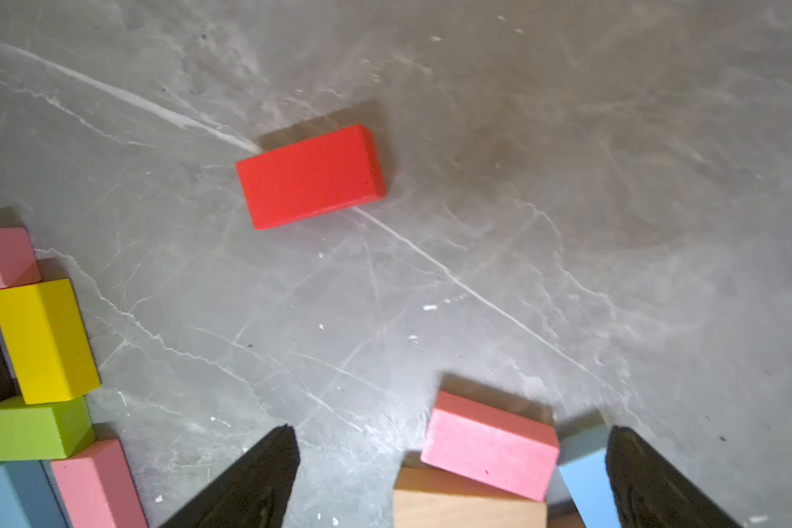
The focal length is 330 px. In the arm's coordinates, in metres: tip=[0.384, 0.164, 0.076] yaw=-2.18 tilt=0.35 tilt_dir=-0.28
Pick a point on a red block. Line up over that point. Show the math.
Red block: pixel (310, 176)
Where the gripper would land: (462, 346)
Offset right in the image ~ -0.067 m
Offset up in the image ~ 0.077 m
Image right, in the arm's axes = (cos(yaw), sin(yaw)) = (cos(-2.18), sin(-2.18)) = (-0.572, -0.820)
Image up, in the arm's axes = (-sin(yaw), cos(yaw)) = (0.820, -0.572)
Move = offset right * image right + offset up * image up = -0.067 * (-0.572, -0.820) + 0.077 * (0.820, -0.572) = (0.101, 0.011) m
New position = tip + move = (0.384, 0.164) + (0.101, 0.011) = (0.485, 0.175) m
Length of the move = sqrt(0.101**2 + 0.011**2) = 0.102 m
Lined up already (within 0.02 m)? 0.102 >= 0.02, so no
